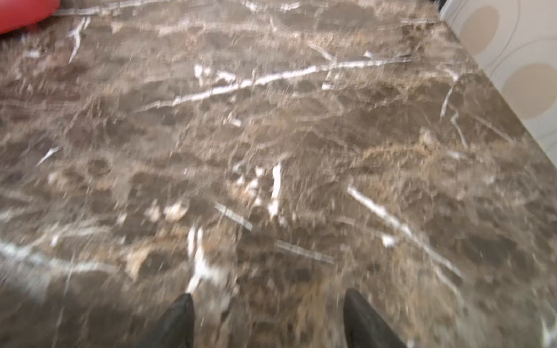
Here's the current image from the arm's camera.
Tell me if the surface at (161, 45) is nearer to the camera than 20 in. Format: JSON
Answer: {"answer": true}
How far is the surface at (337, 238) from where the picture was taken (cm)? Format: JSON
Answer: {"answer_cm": 16}
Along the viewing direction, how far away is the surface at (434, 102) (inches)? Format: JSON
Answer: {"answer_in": 9}
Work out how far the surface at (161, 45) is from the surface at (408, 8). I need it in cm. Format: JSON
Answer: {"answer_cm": 31}
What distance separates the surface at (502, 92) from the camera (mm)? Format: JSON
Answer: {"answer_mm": 300}
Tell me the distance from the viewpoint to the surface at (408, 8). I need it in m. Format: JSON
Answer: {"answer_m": 0.31}
